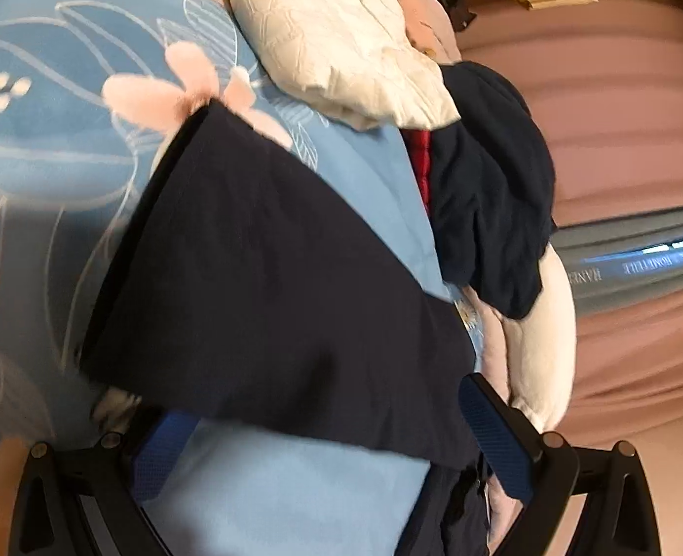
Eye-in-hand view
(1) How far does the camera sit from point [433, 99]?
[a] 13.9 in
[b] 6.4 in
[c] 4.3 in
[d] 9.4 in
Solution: d
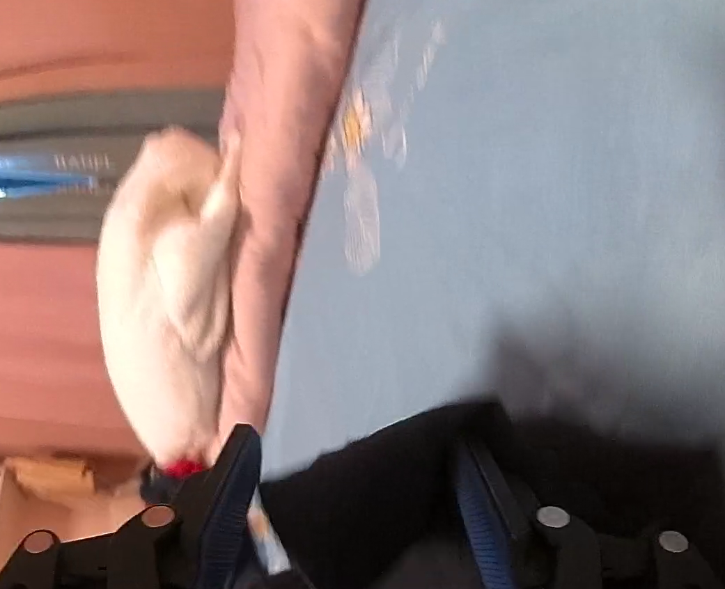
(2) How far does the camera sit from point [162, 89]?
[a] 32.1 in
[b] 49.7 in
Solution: a
